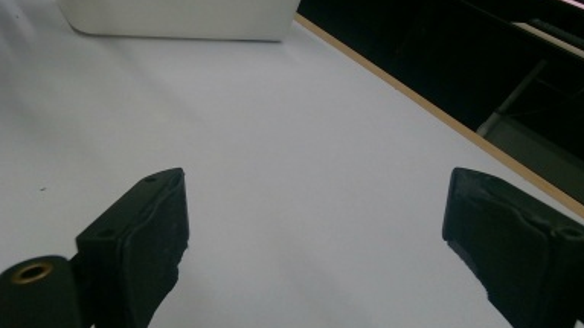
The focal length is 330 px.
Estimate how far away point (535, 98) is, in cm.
152.5
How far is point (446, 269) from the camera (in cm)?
24.1
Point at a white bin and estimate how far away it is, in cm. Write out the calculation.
Location: (177, 8)
Edges: (61, 11), (295, 11)
Span in pixels = 295 - 61 = 234 px
Actual span: about 26.1 cm
Depth = focal length * actual span / span in pixels = 330 * 26.1 / 234 = 36.8 cm
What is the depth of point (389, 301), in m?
0.204
